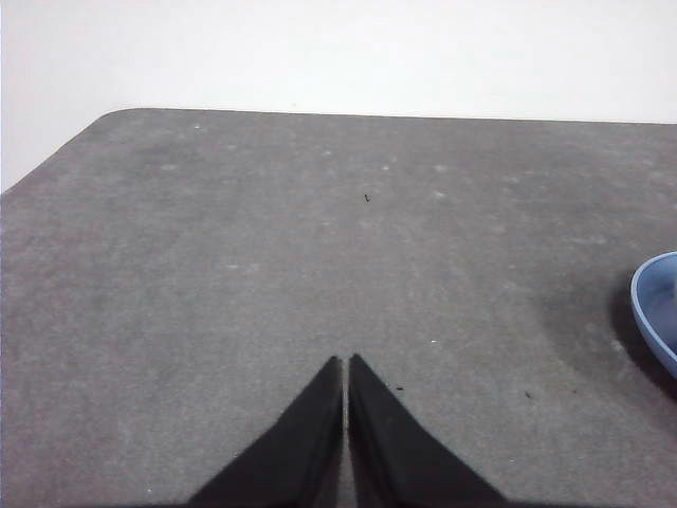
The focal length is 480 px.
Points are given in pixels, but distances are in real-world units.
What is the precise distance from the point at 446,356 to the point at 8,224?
14.41 inches

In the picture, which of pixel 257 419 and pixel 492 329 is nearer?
pixel 257 419

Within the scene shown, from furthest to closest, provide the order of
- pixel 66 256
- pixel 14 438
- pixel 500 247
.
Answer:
pixel 500 247
pixel 66 256
pixel 14 438

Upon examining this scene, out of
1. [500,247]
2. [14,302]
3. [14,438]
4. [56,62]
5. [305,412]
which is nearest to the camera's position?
[305,412]

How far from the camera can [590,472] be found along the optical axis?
23.4 centimetres

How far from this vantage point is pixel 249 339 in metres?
0.299

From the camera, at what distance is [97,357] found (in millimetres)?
281

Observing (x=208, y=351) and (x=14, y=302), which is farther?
(x=14, y=302)

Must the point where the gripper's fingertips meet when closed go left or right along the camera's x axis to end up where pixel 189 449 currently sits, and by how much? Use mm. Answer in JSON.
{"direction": "left", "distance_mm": 77}

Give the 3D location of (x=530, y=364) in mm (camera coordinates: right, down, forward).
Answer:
(112, 67, 293)

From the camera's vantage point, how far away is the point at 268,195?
0.468 m

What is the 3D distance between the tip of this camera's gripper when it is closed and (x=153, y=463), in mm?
154

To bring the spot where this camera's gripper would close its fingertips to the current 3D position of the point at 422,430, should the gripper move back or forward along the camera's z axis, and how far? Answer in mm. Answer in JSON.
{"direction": "back", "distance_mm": 37}

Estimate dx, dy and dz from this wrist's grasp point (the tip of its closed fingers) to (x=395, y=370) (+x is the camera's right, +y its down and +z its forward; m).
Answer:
(0.028, 0.039, 0.160)

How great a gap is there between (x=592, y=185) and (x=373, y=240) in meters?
0.280

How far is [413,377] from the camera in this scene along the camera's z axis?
28.0cm

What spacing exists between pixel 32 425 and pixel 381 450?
0.769 feet

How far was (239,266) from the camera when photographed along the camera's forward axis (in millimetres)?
365

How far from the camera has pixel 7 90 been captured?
0.651 meters

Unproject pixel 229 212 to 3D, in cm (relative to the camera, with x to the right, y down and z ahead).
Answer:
(-10.6, -3.8, 43.5)

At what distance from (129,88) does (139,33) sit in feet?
0.243

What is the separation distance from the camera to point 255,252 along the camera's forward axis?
0.381 metres

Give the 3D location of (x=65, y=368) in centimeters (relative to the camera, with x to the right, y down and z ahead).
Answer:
(-15.8, 6.4, 27.2)

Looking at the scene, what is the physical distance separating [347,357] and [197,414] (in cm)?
9.0

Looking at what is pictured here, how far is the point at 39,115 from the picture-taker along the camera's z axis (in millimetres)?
671

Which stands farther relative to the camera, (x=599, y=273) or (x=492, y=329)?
(x=599, y=273)

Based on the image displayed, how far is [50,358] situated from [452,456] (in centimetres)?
27.6
